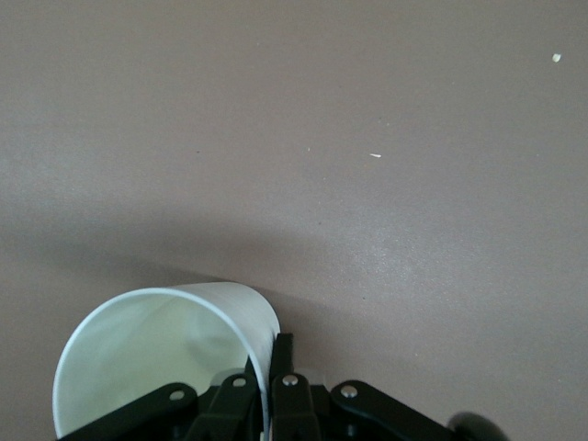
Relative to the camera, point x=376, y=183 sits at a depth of 0.205 m.
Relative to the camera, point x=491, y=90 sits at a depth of 0.211 m.
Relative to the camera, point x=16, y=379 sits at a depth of 0.194 m.
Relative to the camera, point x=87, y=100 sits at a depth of 0.208 m.
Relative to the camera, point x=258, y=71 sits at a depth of 0.211 m.
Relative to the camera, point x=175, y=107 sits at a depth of 0.208 m.
